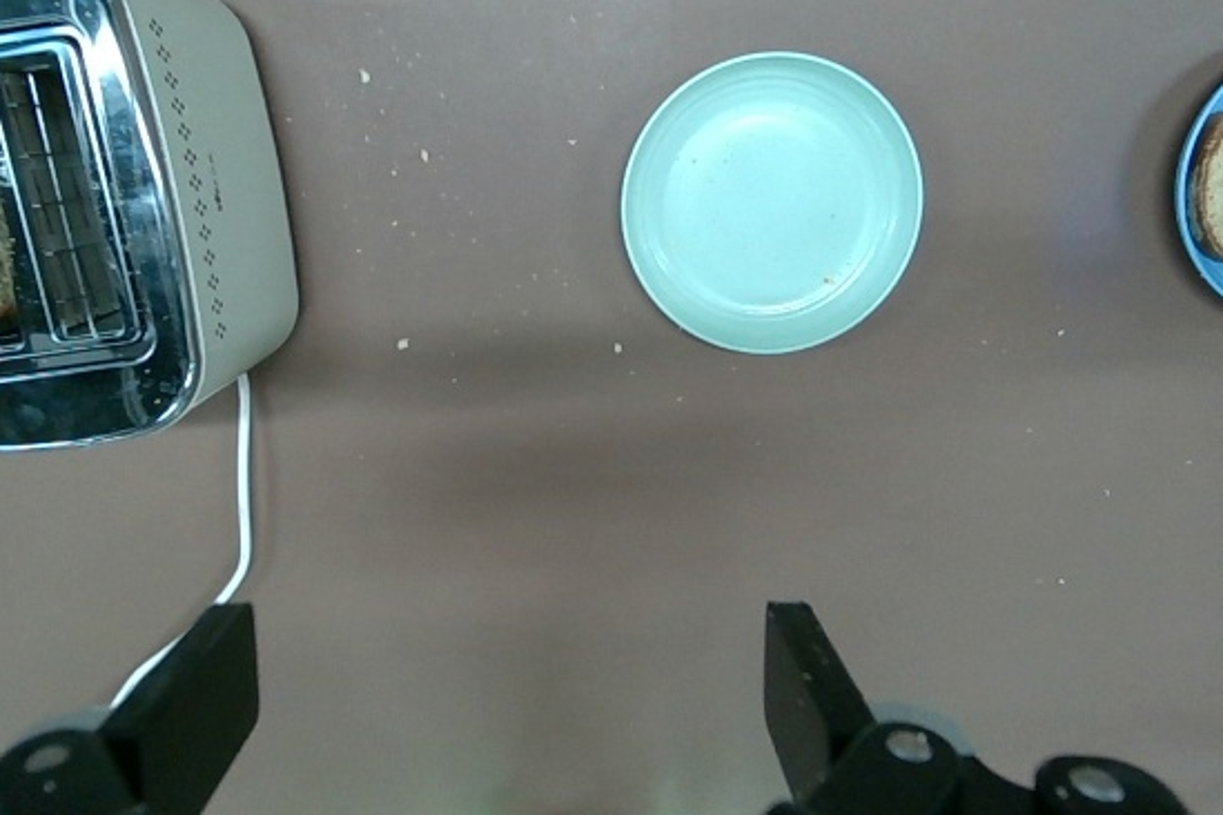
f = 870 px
Question: Find the true width of the blue plate at 771,194. Use meters.
Answer: 0.197 metres

Question: quick check: the blue plate at 771,194 or the toaster closer to cam?
Answer: the toaster

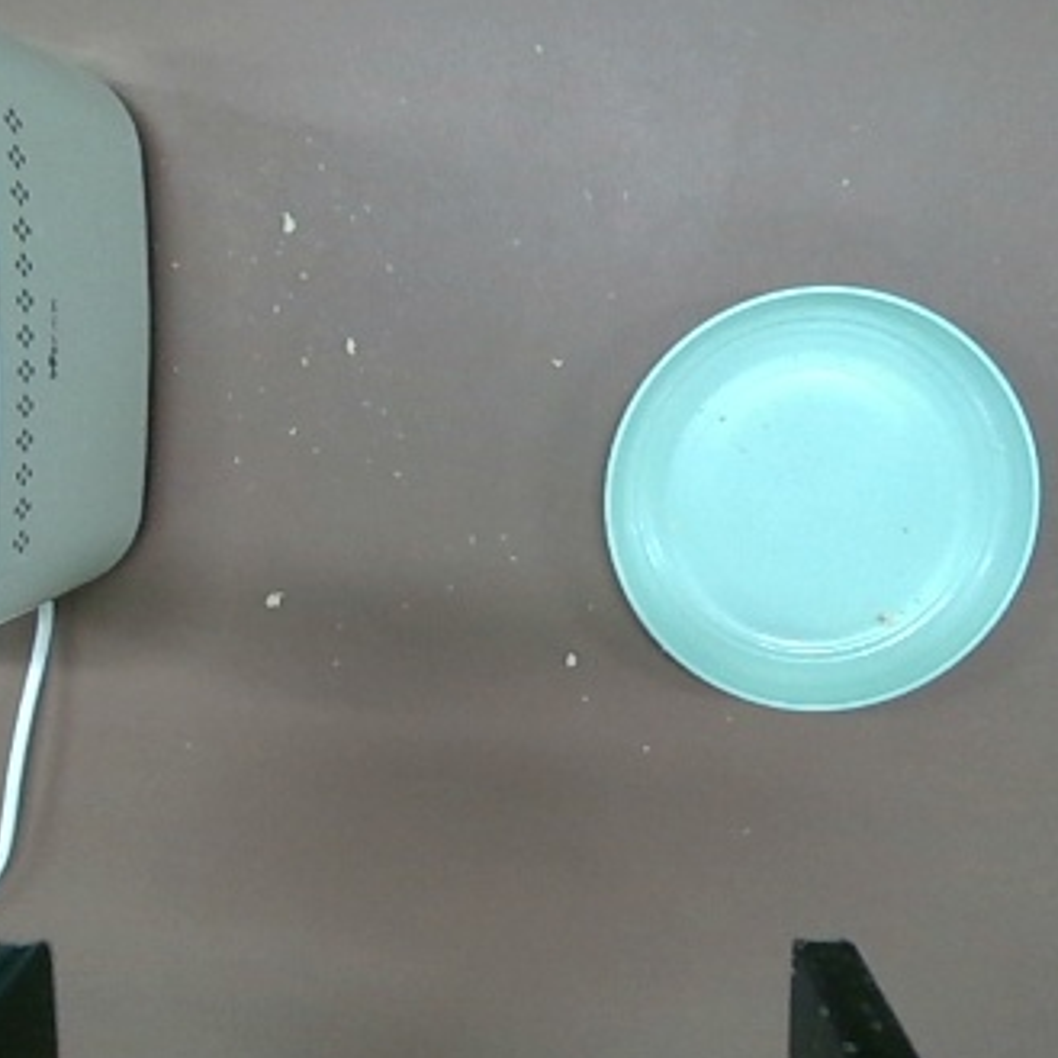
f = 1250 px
Question: Find the true width of the mint-green plate. Use meters.
Answer: 0.199 metres

